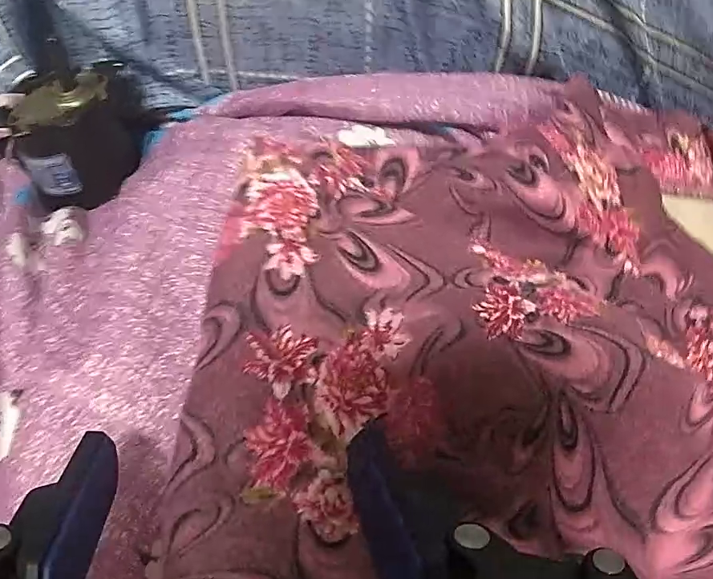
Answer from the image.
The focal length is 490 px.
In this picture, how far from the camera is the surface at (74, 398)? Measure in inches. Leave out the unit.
5.4
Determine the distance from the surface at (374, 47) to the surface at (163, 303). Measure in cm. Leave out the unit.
14.0
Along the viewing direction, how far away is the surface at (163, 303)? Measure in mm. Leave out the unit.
164
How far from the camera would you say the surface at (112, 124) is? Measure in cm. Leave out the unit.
19.1
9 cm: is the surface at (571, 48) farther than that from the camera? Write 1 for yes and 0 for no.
1
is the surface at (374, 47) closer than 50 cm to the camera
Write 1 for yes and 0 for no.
1
